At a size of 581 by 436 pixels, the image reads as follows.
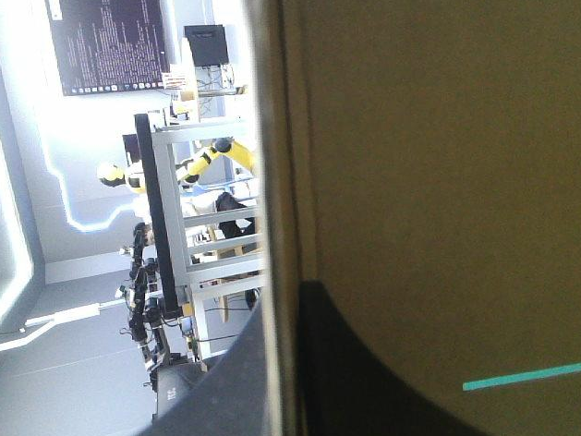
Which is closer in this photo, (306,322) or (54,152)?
(306,322)

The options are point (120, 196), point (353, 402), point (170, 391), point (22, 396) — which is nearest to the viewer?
point (353, 402)

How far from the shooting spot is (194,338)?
6.259 ft

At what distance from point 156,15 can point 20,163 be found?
175.2 centimetres

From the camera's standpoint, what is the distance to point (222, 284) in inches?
71.75

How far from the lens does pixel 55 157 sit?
405.7 centimetres

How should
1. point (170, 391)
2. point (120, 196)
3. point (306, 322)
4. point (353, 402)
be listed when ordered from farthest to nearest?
point (120, 196)
point (170, 391)
point (306, 322)
point (353, 402)

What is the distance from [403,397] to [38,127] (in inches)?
177.65

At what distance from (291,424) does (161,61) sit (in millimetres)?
4242

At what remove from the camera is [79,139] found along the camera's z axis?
4.05 metres

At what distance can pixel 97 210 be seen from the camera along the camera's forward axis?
4.30 meters

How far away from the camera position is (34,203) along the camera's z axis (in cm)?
415.2

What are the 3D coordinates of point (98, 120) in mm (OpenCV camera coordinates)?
(-1698, -865, 4025)

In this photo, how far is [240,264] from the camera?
5.887ft

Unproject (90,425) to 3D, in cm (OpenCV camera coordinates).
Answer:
(-122.1, 126.9, 288.8)

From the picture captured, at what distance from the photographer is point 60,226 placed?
4.27 m

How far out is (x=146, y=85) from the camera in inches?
156.90

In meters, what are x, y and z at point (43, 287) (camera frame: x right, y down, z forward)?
(-2.263, 0.638, 4.266)

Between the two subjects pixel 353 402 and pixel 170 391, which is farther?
pixel 170 391

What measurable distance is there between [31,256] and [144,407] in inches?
79.22

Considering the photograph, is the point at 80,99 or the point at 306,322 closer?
the point at 306,322

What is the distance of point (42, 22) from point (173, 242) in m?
3.12

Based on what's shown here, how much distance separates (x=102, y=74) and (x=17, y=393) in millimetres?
2524
